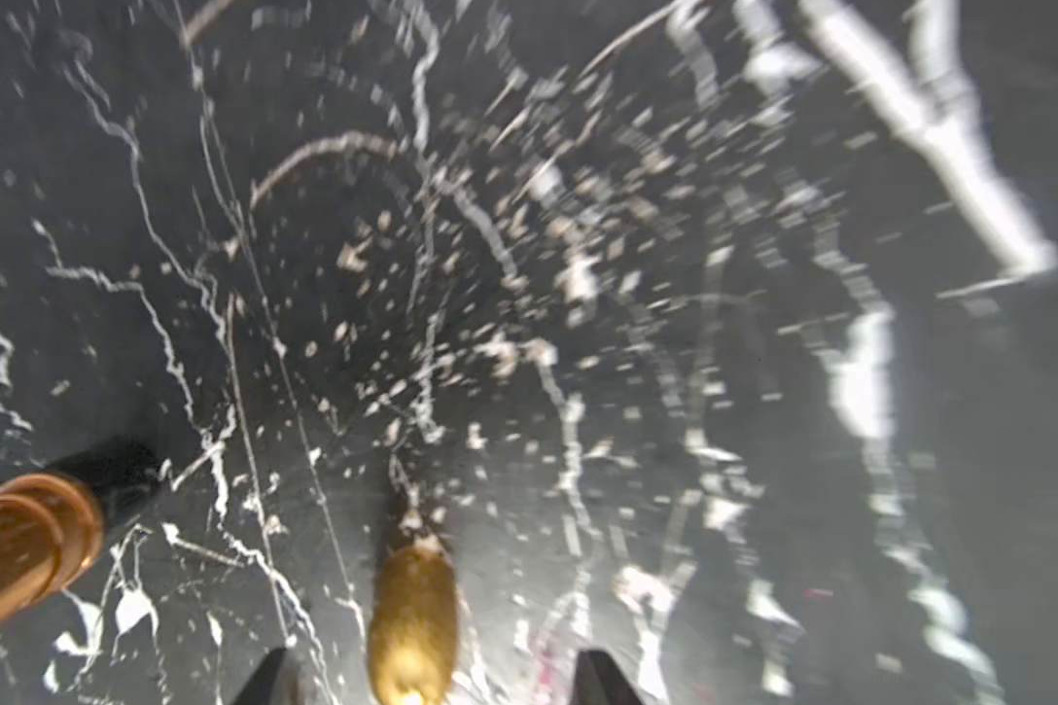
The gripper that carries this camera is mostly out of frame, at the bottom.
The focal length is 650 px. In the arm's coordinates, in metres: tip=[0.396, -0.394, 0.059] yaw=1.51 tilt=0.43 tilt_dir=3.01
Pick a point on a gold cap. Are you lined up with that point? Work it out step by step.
Gold cap: pixel (414, 639)
Spot straight below the gripper: (440, 566)
Gap right in the image ≈ -0.005 m
Gap up in the image ≈ -0.004 m
Image right, in the arm's axes = (cos(yaw), sin(yaw)) = (cos(1.51), sin(1.51)) = (0.061, 0.998)
Image up, in the arm's axes = (-sin(yaw), cos(yaw)) = (-0.998, 0.061)
Move = gap right × image right + gap up × image up = -0.005 × (0.061, 0.998) + (-0.004) × (-0.998, 0.061) = (0.004, -0.005) m
Goal = tip + move = (0.396, -0.394) + (0.004, -0.005) = (0.400, -0.399) m
Length of the move = √(0.004² + (-0.005)²) = 0.006 m
Lined up (within 0.02 m)? 0.006 < 0.02, so yes
